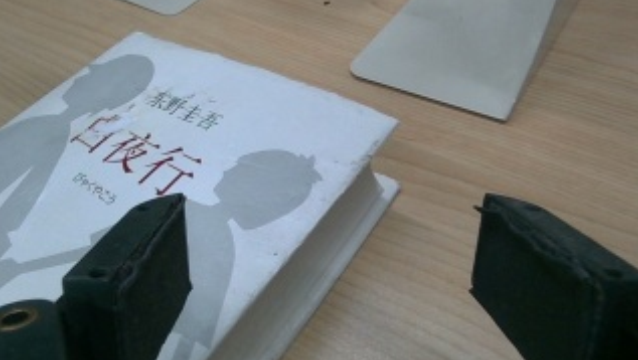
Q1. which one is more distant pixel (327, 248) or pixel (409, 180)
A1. Pixel (409, 180).

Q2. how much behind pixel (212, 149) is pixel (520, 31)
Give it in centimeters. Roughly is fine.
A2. 9 cm.

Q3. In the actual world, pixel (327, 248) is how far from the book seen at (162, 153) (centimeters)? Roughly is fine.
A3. 7 cm.

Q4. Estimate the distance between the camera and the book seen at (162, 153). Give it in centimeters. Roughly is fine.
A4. 15 cm.

